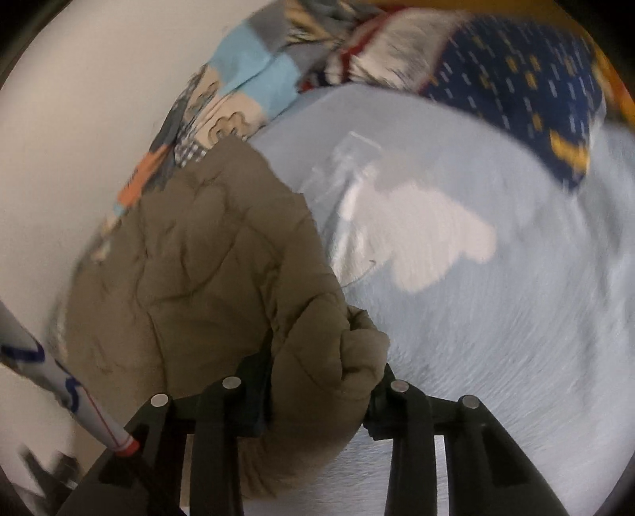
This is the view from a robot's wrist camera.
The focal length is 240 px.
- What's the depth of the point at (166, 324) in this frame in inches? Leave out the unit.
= 5.6
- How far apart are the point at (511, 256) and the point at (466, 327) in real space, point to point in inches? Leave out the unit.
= 2.4
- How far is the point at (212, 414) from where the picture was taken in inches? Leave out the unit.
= 2.4
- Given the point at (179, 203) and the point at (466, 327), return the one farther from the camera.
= point at (179, 203)
